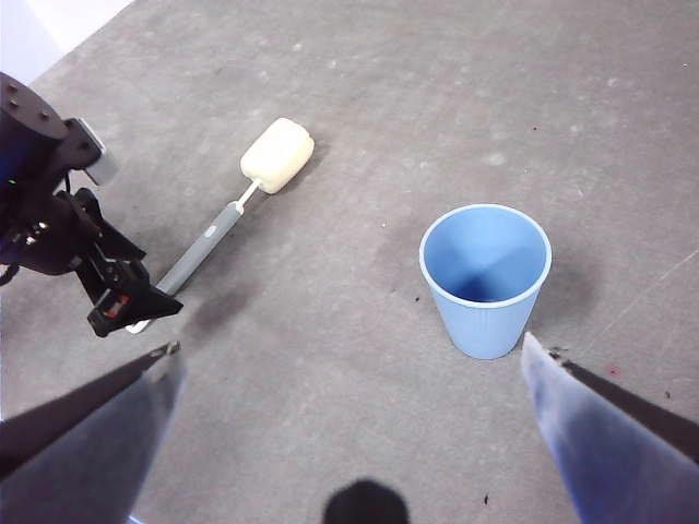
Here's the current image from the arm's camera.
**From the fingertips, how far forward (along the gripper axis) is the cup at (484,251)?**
22.7 centimeters ahead.

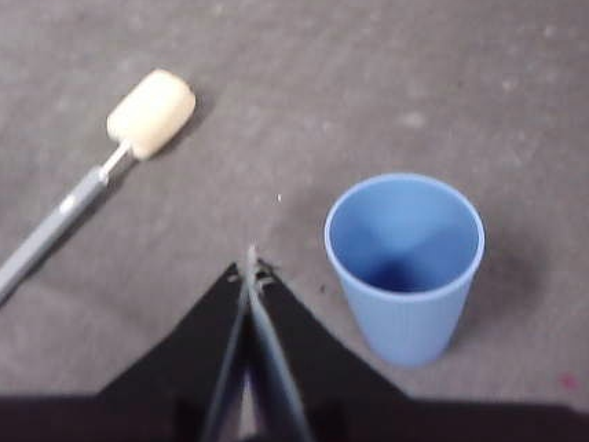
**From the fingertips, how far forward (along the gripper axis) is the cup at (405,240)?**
22.5 centimeters ahead.

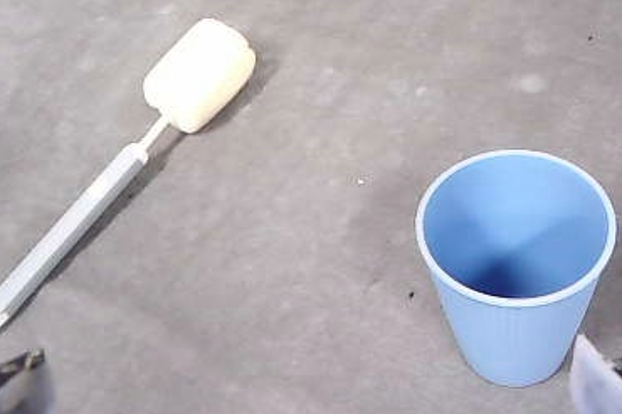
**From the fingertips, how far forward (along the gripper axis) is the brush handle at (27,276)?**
33.1 centimeters ahead.

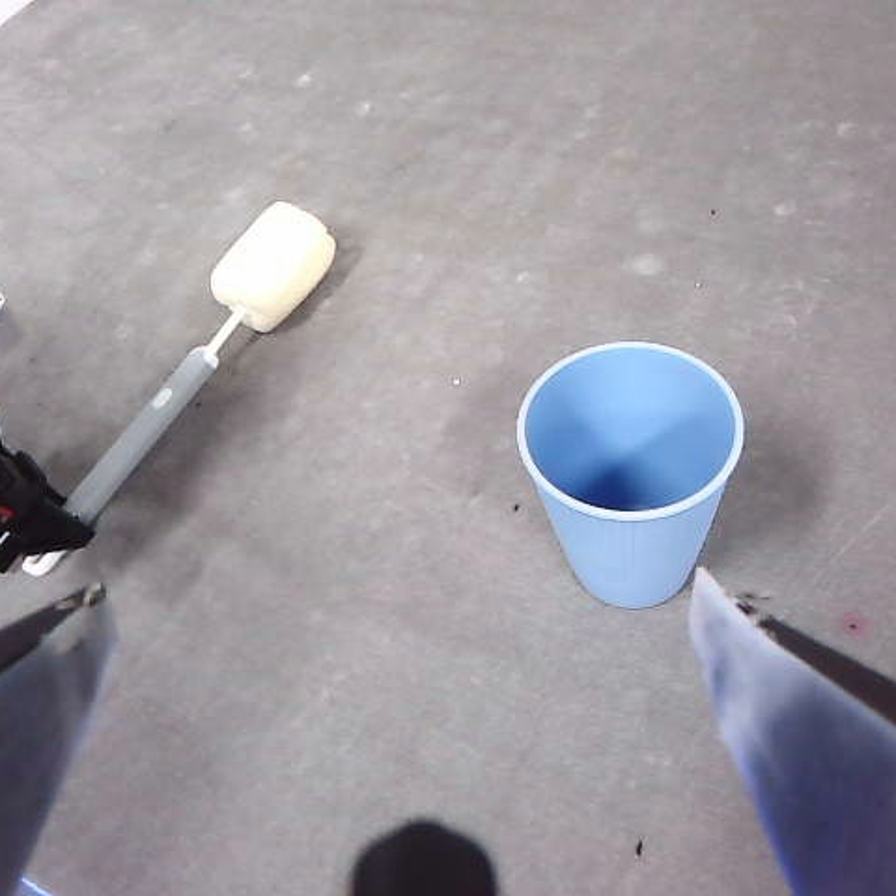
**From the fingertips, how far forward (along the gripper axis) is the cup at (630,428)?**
23.0 centimeters ahead.

